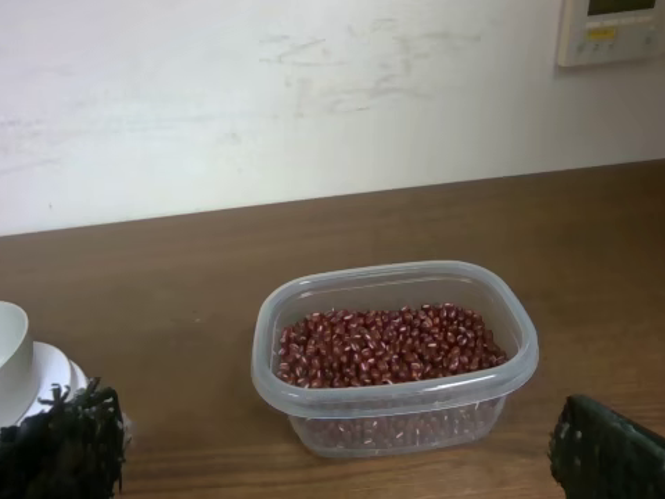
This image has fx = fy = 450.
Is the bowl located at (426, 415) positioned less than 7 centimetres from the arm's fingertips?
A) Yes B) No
B
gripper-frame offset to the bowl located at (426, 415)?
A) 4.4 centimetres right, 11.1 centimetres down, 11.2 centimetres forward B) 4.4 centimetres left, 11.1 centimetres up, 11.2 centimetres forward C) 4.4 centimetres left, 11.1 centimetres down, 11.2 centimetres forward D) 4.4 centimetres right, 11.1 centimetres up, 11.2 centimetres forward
A
